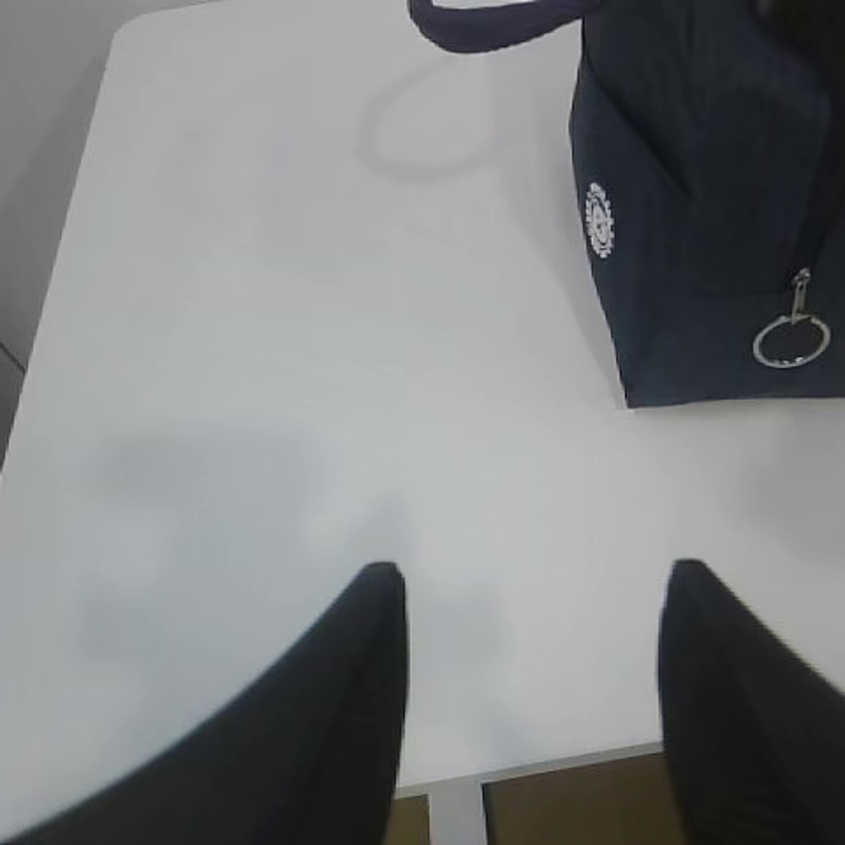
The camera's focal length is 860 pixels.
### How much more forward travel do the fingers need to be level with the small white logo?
The forward distance from the fingertips along the tool axis to the small white logo is 304 mm.

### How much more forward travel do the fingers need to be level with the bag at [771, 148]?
The forward distance from the fingertips along the tool axis to the bag at [771, 148] is 207 mm.

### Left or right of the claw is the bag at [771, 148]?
Relative to my fingers, the bag at [771, 148] is on my right.

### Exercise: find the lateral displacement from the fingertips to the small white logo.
The arm's lateral step to align the jaws with the small white logo is 33 mm right.

